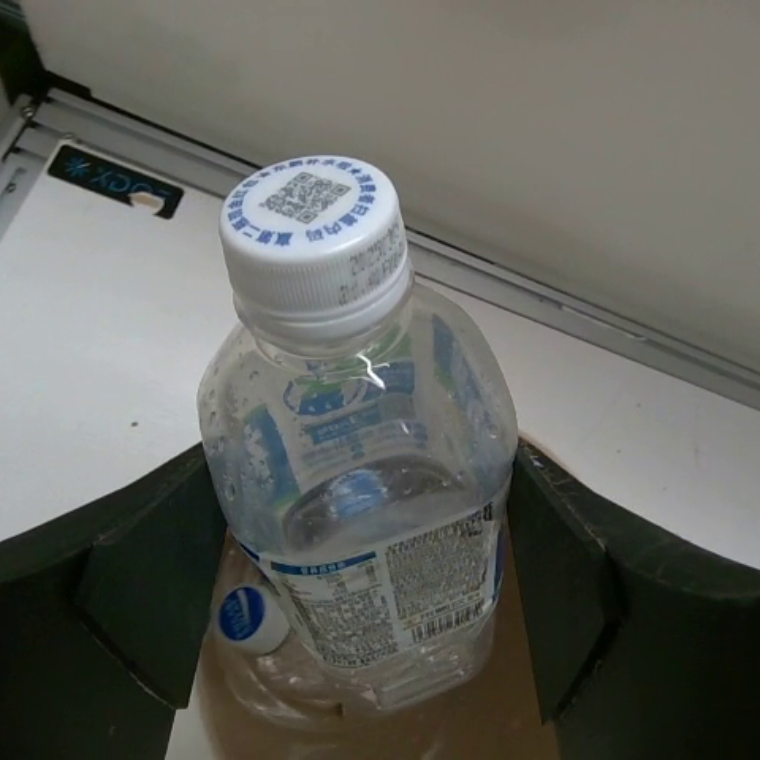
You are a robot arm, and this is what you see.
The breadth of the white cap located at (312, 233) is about 3 cm.
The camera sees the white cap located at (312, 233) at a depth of 10 cm.
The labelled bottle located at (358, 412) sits 12 cm from the camera.
